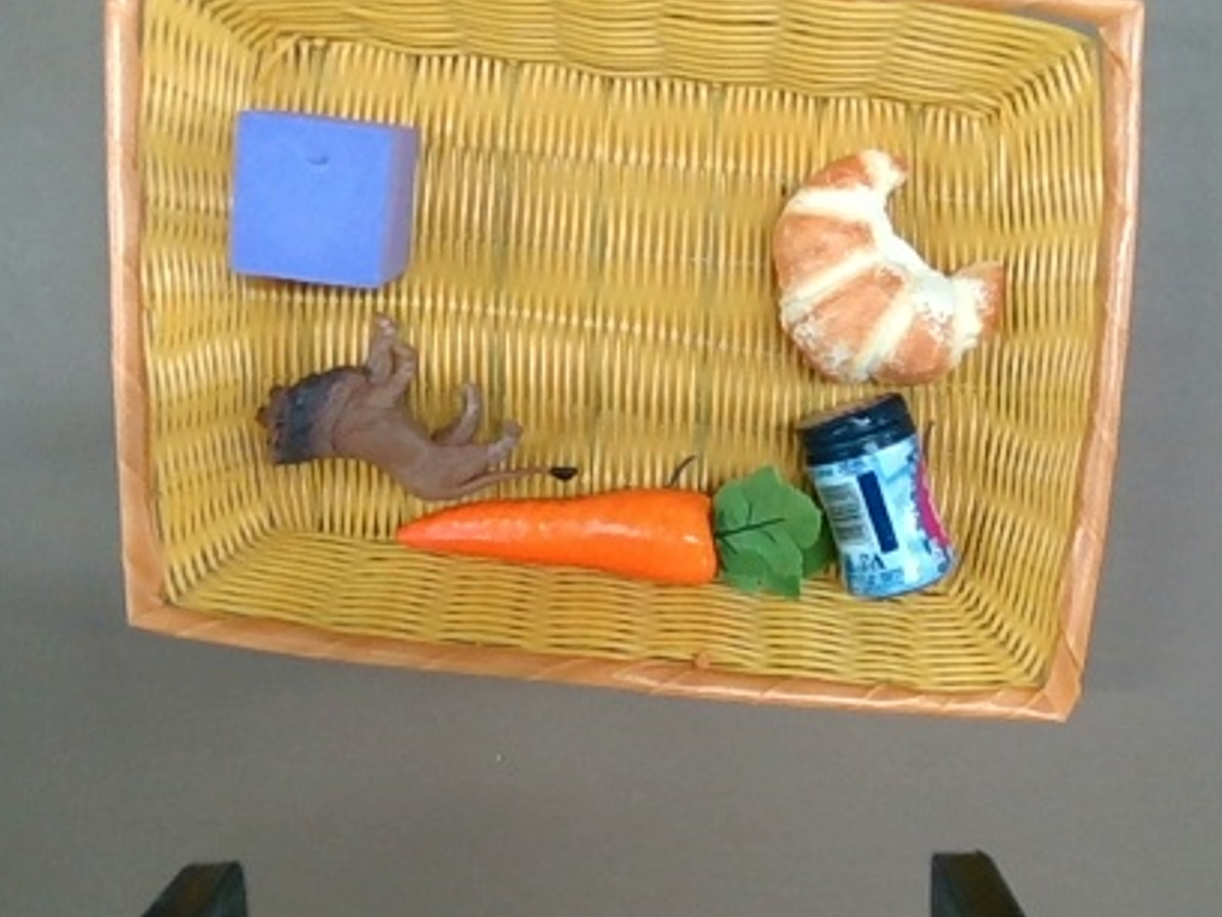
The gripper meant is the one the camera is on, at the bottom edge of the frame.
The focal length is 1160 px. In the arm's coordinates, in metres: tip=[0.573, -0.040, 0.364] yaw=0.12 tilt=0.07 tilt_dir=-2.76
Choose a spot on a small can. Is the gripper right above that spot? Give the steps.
Small can: pixel (879, 498)
Where the gripper would land: (691, 478)
Gap right in the image ≈ 0.078 m
Gap up in the image ≈ -0.002 m
Image right, in the arm's axes = (cos(yaw), sin(yaw)) = (cos(0.12), sin(0.12)) = (0.993, 0.120)
Image up, in the arm's axes = (-sin(yaw), cos(yaw)) = (-0.120, 0.993)
Move = gap right × image right + gap up × image up = 0.078 × (0.993, 0.120) + (-0.002) × (-0.120, 0.993) = (0.078, 0.007) m
New position = tip + move = (0.573, -0.040) + (0.078, 0.007) = (0.651, -0.033) m
Distance to move = √(0.078² + 0.007²) = 0.078 m
Lined up (within 0.02 m)? 0.078 ≥ 0.02, so no
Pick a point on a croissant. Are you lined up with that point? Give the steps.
Croissant: pixel (879, 274)
Where the gripper would land: (691, 478)
Gap right in the image ≈ 0.078 m
Gap up in the image ≈ 0.088 m
Image right, in the arm's axes = (cos(yaw), sin(yaw)) = (cos(0.12), sin(0.12)) = (0.993, 0.120)
Image up, in the arm's axes = (-sin(yaw), cos(yaw)) = (-0.120, 0.993)
Move = gap right × image right + gap up × image up = 0.078 × (0.993, 0.120) + 0.088 × (-0.120, 0.993) = (0.067, 0.097) m
New position = tip + move = (0.573, -0.040) + (0.067, 0.097) = (0.640, 0.057) m
Distance to move = √(0.067² + 0.097²) = 0.118 m
Lined up (within 0.02 m)? 0.118 ≥ 0.02, so no
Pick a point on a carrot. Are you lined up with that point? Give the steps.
Carrot: pixel (576, 534)
Where the gripper would land: (691, 478)
Gap right in the image ≈ -0.048 m
Gap up in the image ≈ -0.019 m
Image right, in the arm's axes = (cos(yaw), sin(yaw)) = (cos(0.12), sin(0.12)) = (0.993, 0.120)
Image up, in the arm's axes = (-sin(yaw), cos(yaw)) = (-0.120, 0.993)
Move = gap right × image right + gap up × image up = -0.048 × (0.993, 0.120) + (-0.019) × (-0.120, 0.993) = (-0.045, -0.025) m
New position = tip + move = (0.573, -0.040) + (-0.045, -0.025) = (0.528, -0.065) m
Distance to move = √((-0.045)² + (-0.025)²) = 0.051 m
Lined up (within 0.02 m)? 0.051 ≥ 0.02, so no
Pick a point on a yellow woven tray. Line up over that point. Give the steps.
Yellow woven tray: pixel (1058, 328)
Where the gripper would land: (691, 478)
Gap right in the image ≈ 0.152 m
Gap up in the image ≈ 0.066 m
Image right, in the arm's axes = (cos(yaw), sin(yaw)) = (cos(0.12), sin(0.12)) = (0.993, 0.120)
Image up, in the arm's axes = (-sin(yaw), cos(yaw)) = (-0.120, 0.993)
Move = gap right × image right + gap up × image up = 0.152 × (0.993, 0.120) + 0.066 × (-0.120, 0.993) = (0.143, 0.084) m
New position = tip + move = (0.573, -0.040) + (0.143, 0.084) = (0.716, 0.044) m
Distance to move = √(0.143² + 0.084²) = 0.166 m
Lined up before the move (within 0.02 m)? 0.166 ≥ 0.02, so no
